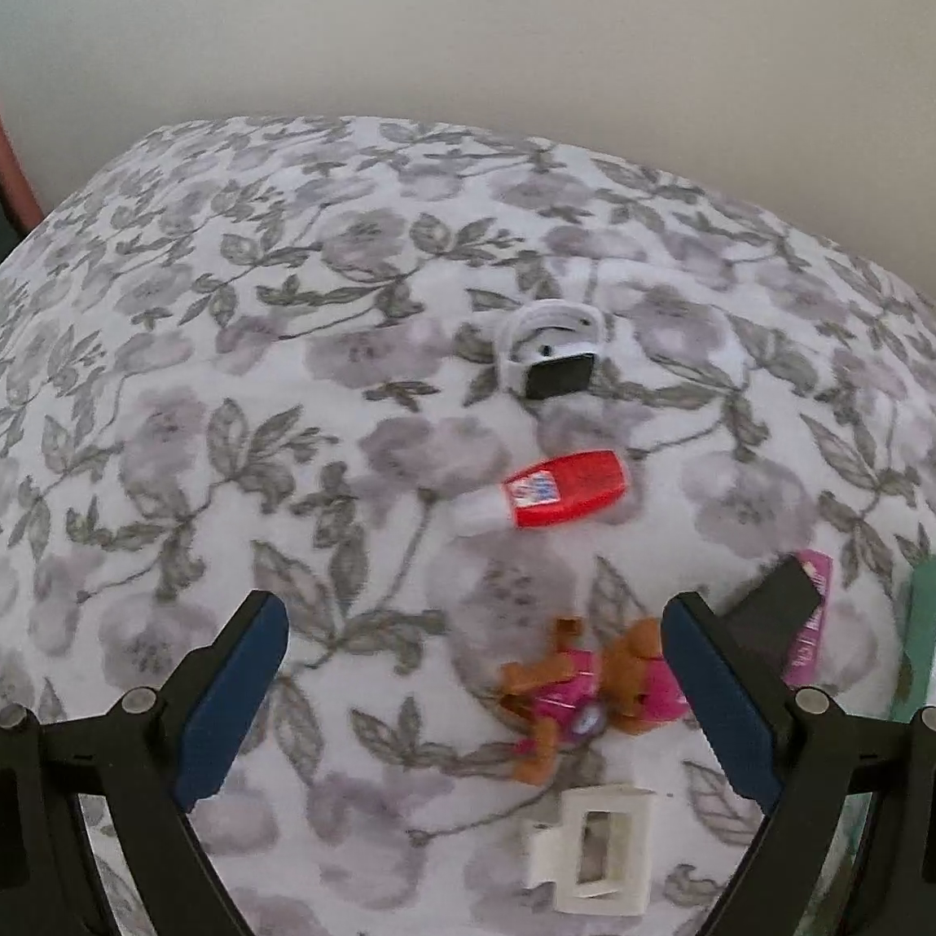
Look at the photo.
Question: Set the gripper width for the white smartwatch: how wide is it? A rough figure will do.
Answer: About 52 millimetres across.

Question: Say the depth of the white smartwatch. A rough figure will do.
Answer: Estimated at 232 millimetres.

